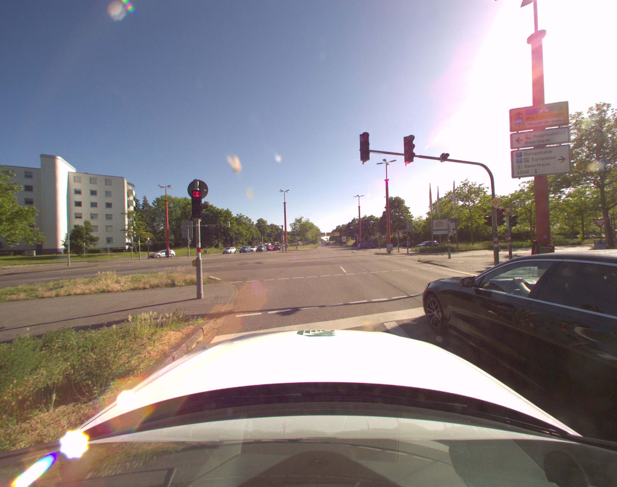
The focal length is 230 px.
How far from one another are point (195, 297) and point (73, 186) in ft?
229

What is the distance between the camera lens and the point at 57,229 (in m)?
48.0

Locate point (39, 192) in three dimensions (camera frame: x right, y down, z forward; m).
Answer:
(-58.88, -10.50, 49.69)

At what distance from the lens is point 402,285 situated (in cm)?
828

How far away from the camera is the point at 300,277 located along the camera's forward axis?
1084cm

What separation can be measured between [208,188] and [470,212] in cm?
4332

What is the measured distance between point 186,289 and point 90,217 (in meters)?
66.1

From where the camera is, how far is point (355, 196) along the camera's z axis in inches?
2189

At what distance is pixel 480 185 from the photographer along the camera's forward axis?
3532 cm

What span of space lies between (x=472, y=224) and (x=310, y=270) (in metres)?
35.4

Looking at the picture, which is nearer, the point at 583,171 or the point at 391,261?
the point at 391,261

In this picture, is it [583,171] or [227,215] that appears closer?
[583,171]

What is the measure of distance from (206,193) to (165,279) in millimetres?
4729

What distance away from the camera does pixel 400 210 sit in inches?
2557

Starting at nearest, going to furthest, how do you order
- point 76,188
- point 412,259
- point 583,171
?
point 412,259
point 583,171
point 76,188

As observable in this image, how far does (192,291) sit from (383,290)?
6.42 m

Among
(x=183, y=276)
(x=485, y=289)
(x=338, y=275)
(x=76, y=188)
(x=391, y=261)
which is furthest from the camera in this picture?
(x=76, y=188)

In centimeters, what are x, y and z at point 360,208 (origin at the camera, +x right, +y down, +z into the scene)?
(1126, -790, 5486)

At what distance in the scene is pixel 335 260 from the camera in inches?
793

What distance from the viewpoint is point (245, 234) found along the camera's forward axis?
255 ft

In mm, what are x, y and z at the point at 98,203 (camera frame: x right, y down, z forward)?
(-50675, -8981, 54520)

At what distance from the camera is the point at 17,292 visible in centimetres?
826

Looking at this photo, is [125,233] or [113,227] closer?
[125,233]
